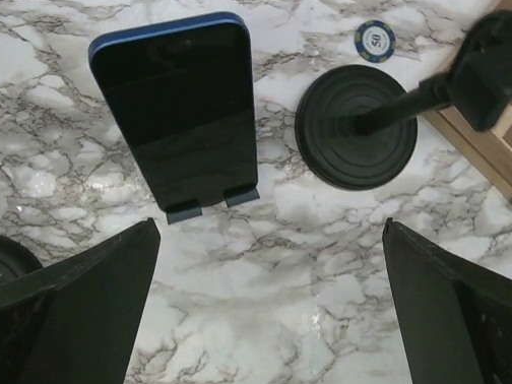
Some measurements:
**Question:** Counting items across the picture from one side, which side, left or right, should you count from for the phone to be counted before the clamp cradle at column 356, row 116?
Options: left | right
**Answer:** left

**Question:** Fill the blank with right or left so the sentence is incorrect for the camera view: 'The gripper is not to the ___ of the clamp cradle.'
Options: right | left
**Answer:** left

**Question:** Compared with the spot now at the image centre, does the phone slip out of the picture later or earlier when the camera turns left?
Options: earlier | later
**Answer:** later

